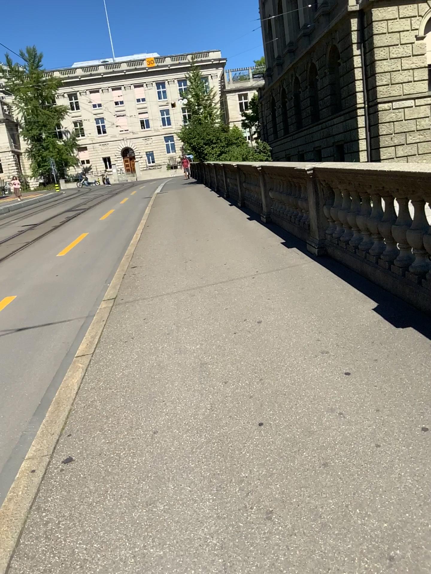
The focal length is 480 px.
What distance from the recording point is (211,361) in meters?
3.39

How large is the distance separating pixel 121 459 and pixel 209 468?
480 mm

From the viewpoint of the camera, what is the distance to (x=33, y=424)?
3160mm

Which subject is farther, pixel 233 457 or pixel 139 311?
pixel 139 311

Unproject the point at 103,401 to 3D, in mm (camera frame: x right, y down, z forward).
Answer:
(-723, 743, 3062)

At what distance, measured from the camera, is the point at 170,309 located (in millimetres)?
4641

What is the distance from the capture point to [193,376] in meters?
3.19

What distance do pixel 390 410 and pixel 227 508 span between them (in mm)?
1002

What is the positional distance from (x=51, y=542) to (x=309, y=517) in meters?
1.04

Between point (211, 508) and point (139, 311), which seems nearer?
point (211, 508)

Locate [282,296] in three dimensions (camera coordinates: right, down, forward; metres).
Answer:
(0.63, 0.10, 4.53)

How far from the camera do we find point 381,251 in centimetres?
423

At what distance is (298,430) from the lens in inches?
94.2

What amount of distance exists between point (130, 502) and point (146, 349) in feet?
5.76

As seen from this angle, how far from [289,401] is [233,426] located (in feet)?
1.18

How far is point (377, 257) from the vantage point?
4301 millimetres

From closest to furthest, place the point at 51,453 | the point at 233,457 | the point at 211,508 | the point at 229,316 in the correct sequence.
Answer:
1. the point at 211,508
2. the point at 233,457
3. the point at 51,453
4. the point at 229,316

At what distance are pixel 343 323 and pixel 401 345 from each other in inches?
23.3

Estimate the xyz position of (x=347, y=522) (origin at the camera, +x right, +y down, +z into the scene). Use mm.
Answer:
(490, 884, 1783)

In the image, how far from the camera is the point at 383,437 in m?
2.23

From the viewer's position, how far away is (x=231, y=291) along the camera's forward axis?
16.1 feet

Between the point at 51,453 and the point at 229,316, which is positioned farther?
the point at 229,316

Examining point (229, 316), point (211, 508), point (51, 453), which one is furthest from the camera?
point (229, 316)
